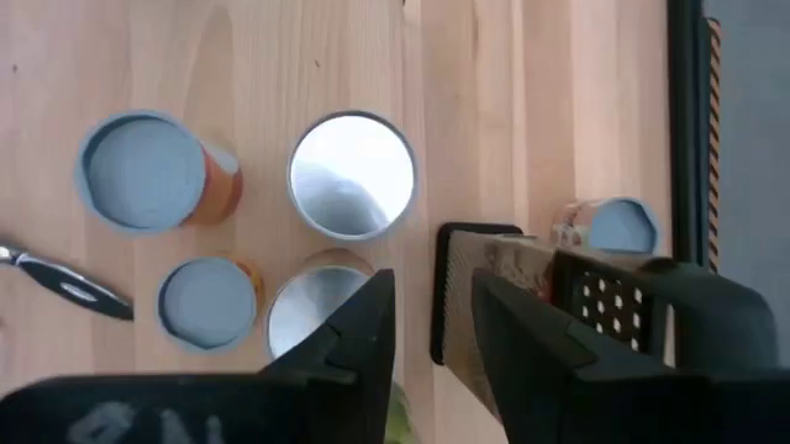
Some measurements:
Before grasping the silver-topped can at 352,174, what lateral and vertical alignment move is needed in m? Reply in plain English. Lining up the fingers on the silver-topped can at 352,174 means moving them 0.032 m to the left and 0.005 m up.
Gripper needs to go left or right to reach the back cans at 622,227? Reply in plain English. Measured against the claw, the back cans at 622,227 lie right.
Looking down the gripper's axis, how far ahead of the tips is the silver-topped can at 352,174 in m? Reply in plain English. The axial distance from the jaws to the silver-topped can at 352,174 is 0.110 m.
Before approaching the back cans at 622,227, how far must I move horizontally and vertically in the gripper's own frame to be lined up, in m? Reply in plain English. The in-plane displacement from the gripper axis to the back cans at 622,227 amounts to 0.177 m to the right and 0.063 m down.
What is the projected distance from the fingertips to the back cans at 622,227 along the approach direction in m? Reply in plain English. Projected onto the approach axis, the distance from the fingertips to the back cans at 622,227 comes to 0.208 m.
